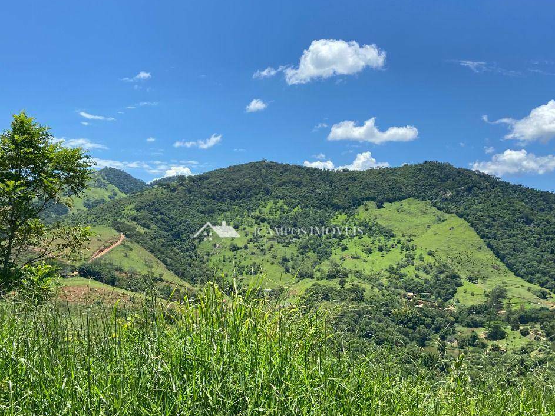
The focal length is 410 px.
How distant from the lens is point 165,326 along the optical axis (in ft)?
11.7

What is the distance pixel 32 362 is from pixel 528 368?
4864 millimetres

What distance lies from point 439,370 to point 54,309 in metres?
3.83

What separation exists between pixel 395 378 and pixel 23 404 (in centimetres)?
276

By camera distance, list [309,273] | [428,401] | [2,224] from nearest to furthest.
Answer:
[428,401], [309,273], [2,224]

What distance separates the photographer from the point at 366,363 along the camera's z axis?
355 cm

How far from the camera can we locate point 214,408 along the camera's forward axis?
2580 millimetres

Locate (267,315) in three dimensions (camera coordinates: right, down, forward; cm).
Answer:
(-11, 106, 400)

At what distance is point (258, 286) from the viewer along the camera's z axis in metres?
4.65

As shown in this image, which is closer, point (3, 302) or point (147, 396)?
point (147, 396)

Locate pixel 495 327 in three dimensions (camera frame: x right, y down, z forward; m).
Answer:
(5.01, 2.79, 9.80)

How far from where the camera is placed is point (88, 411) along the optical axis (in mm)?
2449

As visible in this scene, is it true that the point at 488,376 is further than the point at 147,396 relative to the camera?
Yes

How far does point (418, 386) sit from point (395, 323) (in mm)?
996

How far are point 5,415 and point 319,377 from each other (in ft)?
6.58

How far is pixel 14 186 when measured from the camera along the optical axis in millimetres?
10275

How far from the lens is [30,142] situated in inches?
434

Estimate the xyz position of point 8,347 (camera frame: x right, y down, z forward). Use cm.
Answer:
(-195, 102, 284)

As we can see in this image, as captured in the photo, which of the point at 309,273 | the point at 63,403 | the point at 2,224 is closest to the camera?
the point at 63,403

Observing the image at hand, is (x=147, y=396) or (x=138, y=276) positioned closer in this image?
(x=147, y=396)

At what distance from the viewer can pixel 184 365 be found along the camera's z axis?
9.23 feet

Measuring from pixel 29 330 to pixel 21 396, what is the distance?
72 cm

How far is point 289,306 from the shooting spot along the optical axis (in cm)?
458
